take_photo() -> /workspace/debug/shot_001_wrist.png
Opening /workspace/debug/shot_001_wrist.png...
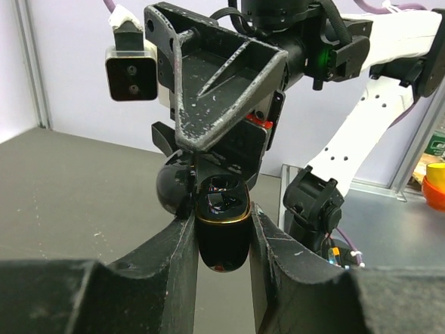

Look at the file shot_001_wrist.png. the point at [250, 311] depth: 42.0 cm.
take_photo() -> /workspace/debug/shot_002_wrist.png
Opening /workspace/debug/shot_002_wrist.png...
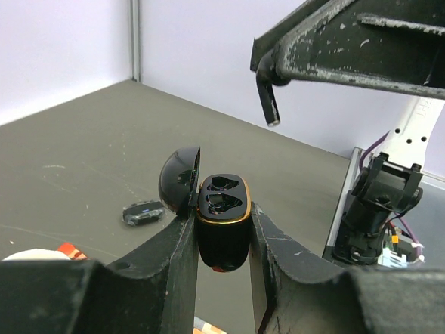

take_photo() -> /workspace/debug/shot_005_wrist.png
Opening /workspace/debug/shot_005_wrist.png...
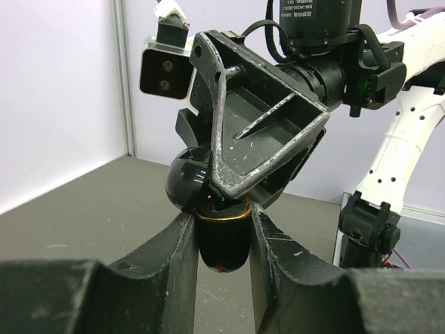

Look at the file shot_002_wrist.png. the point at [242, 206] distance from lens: 12.0 cm.
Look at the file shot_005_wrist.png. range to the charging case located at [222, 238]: 12.8 cm.
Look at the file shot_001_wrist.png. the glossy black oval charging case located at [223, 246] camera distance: 11.8 cm.
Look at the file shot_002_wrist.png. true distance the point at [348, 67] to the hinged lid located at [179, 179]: 7.9 cm.
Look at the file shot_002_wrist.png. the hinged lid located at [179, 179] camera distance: 11.4 cm.
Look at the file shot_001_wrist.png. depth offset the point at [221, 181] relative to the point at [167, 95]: -12.1 cm.
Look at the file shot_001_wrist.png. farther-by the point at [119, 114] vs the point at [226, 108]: 69.0 cm.
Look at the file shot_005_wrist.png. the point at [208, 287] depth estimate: 49.4 cm.
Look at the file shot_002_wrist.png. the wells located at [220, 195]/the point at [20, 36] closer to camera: The wells located at [220, 195].
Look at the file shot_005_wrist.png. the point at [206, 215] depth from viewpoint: 12.6 cm.
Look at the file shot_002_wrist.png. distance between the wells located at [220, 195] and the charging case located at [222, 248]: 2.3 cm.
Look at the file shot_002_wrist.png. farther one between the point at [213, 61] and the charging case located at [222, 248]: The point at [213, 61].
